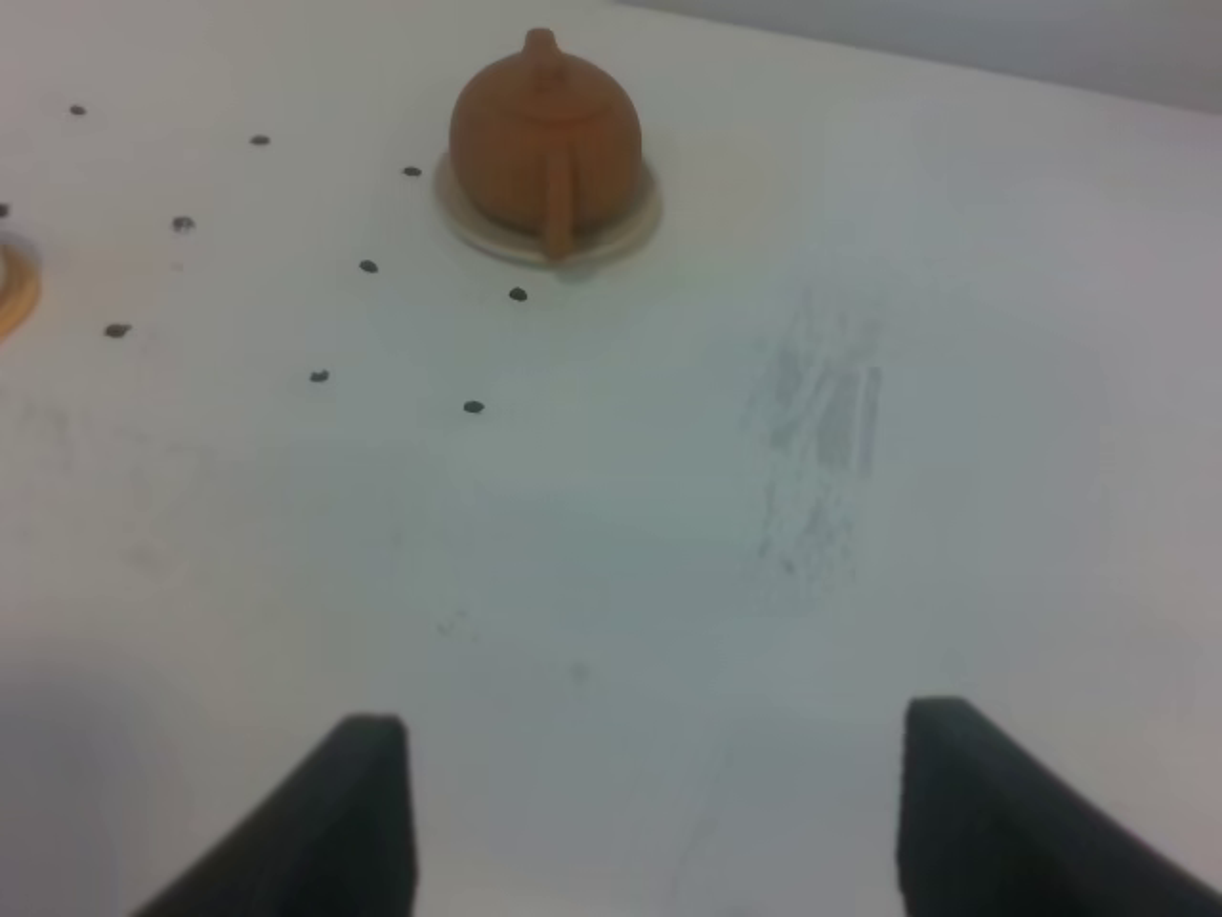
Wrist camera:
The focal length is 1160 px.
**Question:** Estimate the round reddish-brown clay teapot's real width, not how big it looks in the image.
**Answer:** 3.5 in

